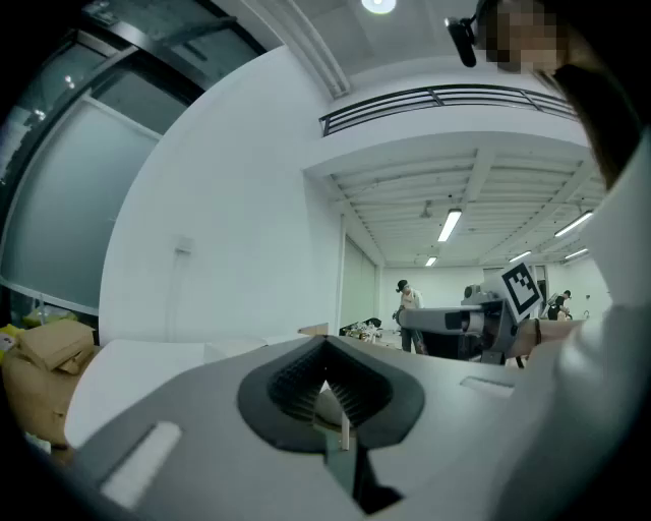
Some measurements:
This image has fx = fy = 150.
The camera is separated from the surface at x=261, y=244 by 1.10 m.
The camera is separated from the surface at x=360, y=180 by 2.07 m.
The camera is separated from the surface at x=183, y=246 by 0.62 m.
